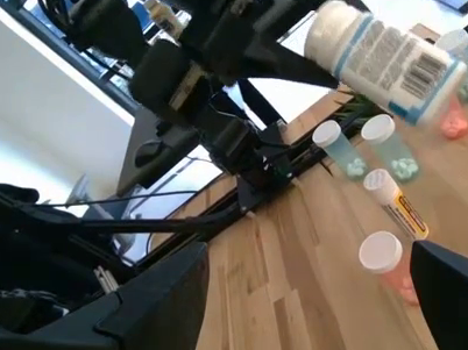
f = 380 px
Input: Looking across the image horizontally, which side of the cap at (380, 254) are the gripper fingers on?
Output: Left
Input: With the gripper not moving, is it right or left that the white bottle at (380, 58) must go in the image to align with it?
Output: Left
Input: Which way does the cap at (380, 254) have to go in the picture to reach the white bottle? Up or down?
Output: Up
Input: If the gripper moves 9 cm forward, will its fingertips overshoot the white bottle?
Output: No
